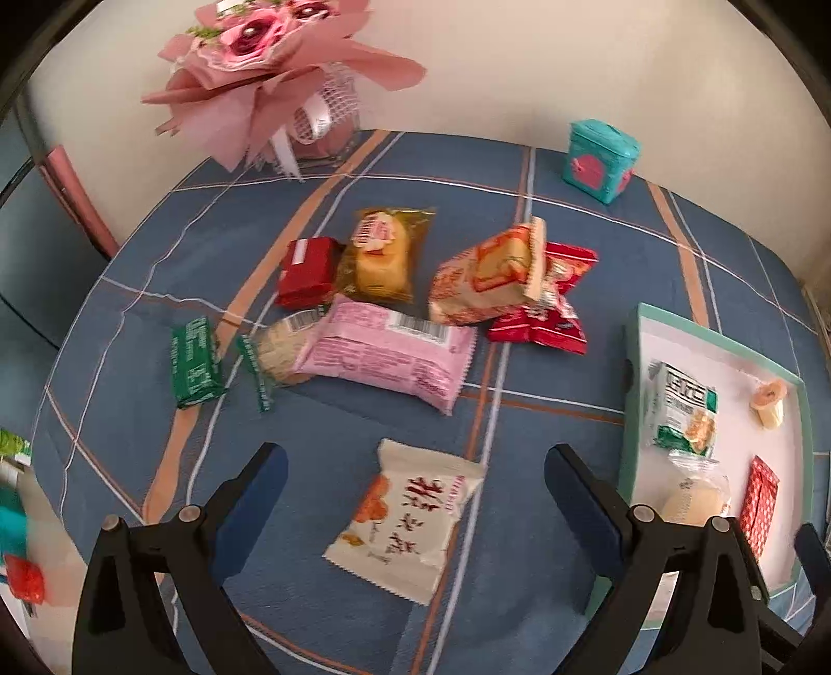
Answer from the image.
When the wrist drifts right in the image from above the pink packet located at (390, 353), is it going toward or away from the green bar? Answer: away from
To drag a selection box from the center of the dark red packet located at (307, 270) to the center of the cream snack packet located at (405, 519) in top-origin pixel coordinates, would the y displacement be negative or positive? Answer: positive
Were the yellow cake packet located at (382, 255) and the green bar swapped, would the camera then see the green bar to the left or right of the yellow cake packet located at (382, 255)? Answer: right
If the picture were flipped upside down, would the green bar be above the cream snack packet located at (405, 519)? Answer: no
